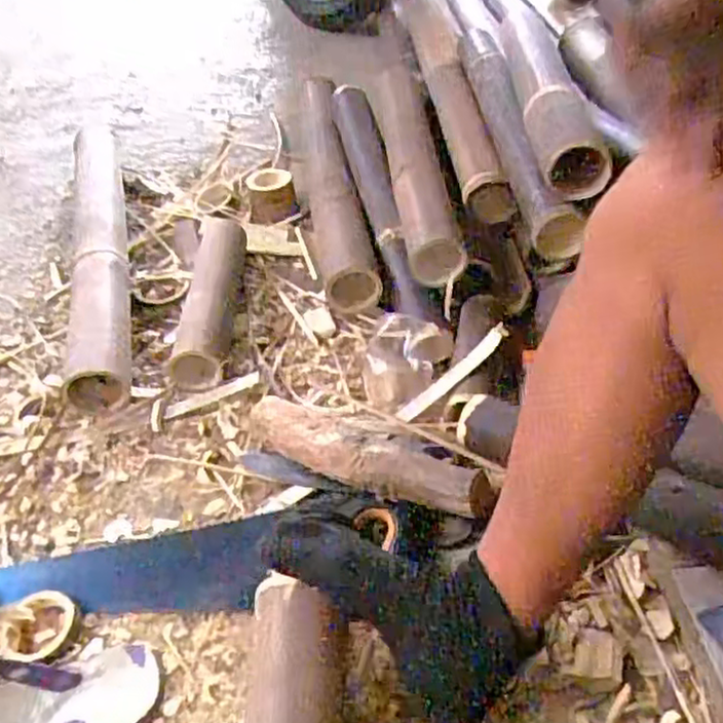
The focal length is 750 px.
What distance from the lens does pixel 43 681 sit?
0.648 metres

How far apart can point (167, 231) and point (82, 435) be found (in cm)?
41.0

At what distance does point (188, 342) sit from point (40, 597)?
36.3cm

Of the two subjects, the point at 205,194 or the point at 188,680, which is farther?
the point at 205,194

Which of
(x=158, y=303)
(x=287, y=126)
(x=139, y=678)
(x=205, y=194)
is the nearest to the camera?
(x=139, y=678)

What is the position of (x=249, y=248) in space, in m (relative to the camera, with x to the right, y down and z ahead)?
(-0.166, -0.167, 1.099)

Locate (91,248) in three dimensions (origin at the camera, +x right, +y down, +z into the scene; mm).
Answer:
(-364, -153, 1006)

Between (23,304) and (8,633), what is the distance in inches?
20.04

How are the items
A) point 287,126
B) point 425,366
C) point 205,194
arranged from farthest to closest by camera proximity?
point 287,126 → point 205,194 → point 425,366

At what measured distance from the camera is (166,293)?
1.056 m

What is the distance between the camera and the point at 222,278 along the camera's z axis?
3.432 feet

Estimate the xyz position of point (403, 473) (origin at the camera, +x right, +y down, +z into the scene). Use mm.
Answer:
(38, 103, 685)

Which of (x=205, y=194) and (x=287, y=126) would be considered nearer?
(x=205, y=194)

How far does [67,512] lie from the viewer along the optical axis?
792 mm

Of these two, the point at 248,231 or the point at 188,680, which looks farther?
the point at 248,231

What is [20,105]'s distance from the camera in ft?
4.637

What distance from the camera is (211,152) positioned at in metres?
1.333

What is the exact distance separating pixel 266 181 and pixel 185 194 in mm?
150

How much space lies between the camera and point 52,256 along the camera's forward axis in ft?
3.690

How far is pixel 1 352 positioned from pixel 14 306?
0.092m

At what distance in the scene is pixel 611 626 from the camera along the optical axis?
66.0cm

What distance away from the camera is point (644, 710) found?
0.606 meters

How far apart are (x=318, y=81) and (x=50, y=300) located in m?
0.632
